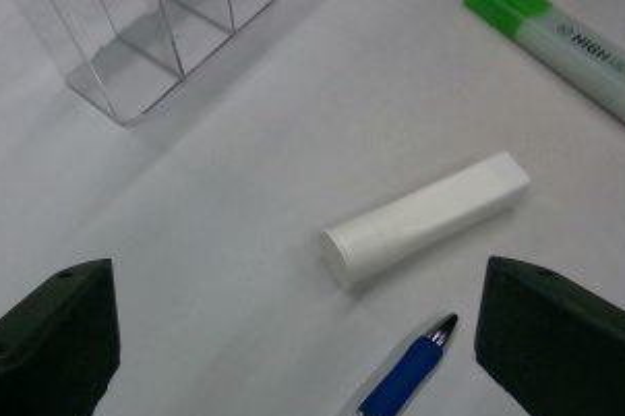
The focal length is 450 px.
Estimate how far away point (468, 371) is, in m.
0.175
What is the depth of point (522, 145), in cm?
21.5
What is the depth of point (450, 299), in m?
0.188
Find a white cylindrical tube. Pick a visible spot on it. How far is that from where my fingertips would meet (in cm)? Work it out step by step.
Where the fingertips would meet: pixel (300, 278), depth ≈ 11.4 cm
White cylindrical tube: pixel (390, 232), depth ≈ 17.8 cm
Ahead = object depth - fingertip depth = 17.8 - 11.4 = 6.4 cm
Right of the fingertips ≈ 4.1 cm
Down from the fingertips ≈ -1.4 cm
Straight-line distance = √(ahead² + right² + down²) = √(6.4² + 4.1² + (-1.4)²) = 7.7 cm
